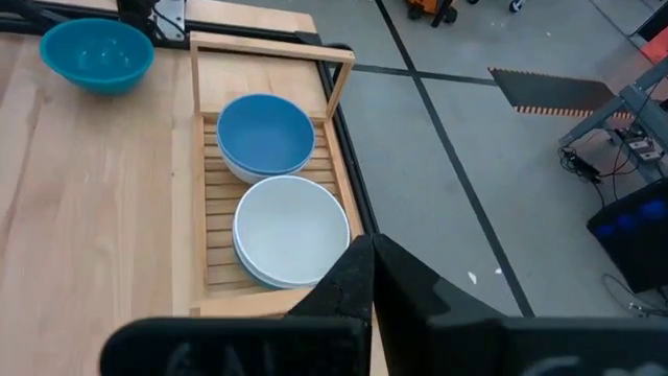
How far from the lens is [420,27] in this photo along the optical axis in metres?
2.709

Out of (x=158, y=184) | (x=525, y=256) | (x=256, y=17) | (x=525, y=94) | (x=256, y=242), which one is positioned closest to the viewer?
(x=256, y=242)

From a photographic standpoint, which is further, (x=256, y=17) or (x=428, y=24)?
(x=428, y=24)

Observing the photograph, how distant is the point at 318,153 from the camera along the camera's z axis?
2.074 feet

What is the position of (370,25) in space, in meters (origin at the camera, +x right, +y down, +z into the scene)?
(0.257, -1.236, 2.526)

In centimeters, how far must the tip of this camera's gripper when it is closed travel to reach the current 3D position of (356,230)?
45.1

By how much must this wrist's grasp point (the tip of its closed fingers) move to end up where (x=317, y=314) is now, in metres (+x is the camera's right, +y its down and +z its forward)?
(-0.014, 0.003, -0.051)

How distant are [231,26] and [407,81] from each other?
175.0cm

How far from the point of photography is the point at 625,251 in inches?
73.63

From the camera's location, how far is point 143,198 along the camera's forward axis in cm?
49.8

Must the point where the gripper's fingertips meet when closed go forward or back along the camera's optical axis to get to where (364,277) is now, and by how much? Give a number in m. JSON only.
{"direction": "back", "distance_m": 0.035}

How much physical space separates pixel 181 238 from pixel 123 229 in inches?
3.02

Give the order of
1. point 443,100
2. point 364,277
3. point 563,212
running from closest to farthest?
point 364,277
point 563,212
point 443,100

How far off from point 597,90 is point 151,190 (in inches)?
147.83

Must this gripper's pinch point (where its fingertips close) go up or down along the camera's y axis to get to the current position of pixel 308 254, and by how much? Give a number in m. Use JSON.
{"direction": "down", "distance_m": 0.070}

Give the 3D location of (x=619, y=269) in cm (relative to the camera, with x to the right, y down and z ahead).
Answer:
(162.4, 45.9, 190.7)

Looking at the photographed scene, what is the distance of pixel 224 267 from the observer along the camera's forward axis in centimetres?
47.3

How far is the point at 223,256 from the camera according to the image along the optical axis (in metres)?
0.481

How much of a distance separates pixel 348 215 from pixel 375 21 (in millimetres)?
2440

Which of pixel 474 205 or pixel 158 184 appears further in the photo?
pixel 474 205

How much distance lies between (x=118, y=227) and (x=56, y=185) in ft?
0.356

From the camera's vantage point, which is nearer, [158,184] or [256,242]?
[256,242]

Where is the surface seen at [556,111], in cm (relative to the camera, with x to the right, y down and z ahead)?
(174.4, -61.9, 263.3)

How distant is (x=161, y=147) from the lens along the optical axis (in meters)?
0.550

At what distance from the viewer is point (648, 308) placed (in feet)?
5.912

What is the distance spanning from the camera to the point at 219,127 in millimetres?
498

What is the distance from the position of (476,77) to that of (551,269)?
1.496 metres
